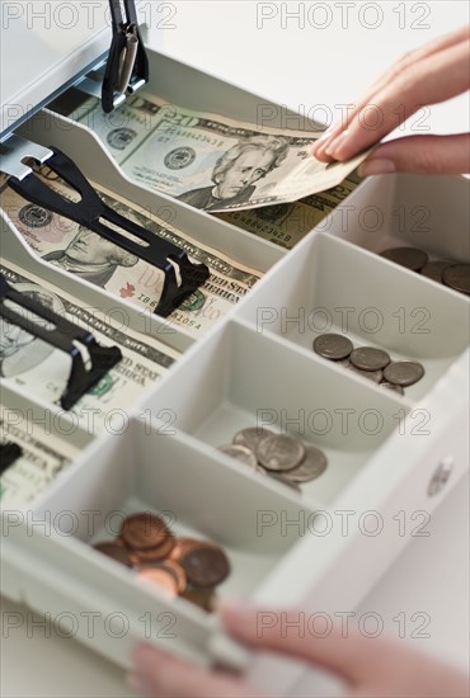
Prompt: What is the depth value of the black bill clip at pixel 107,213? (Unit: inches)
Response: 33.4 in.

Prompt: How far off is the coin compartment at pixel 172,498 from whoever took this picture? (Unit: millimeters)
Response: 756 mm.

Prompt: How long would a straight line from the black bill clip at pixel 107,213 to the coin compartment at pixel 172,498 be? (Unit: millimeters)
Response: 149 mm.

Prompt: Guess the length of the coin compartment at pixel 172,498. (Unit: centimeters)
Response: 8.6 cm.

